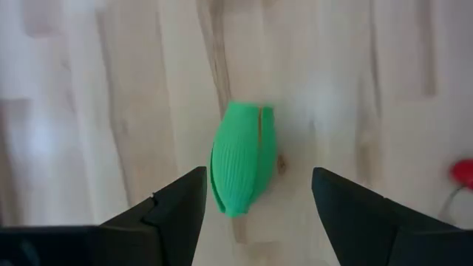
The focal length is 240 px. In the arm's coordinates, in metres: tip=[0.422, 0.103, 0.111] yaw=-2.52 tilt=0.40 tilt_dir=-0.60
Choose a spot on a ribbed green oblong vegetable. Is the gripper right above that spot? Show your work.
Ribbed green oblong vegetable: pixel (244, 151)
Where the gripper would land: (266, 161)
Gap right in the image ≈ -0.018 m
Gap up in the image ≈ 0.008 m
Image right, in the arm's axes = (cos(yaw), sin(yaw)) = (cos(-2.52), sin(-2.52)) = (-0.813, -0.582)
Image up, in the arm's axes = (-sin(yaw), cos(yaw)) = (0.582, -0.813)
Move = gap right × image right + gap up × image up = -0.018 × (-0.813, -0.582) + 0.008 × (0.582, -0.813) = (0.019, 0.004) m
New position = tip + move = (0.422, 0.103) + (0.019, 0.004) = (0.441, 0.107) m
Length of the move = √(0.019² + 0.004²) = 0.019 m
Lined up (within 0.02 m)? 0.019 < 0.02, so yes
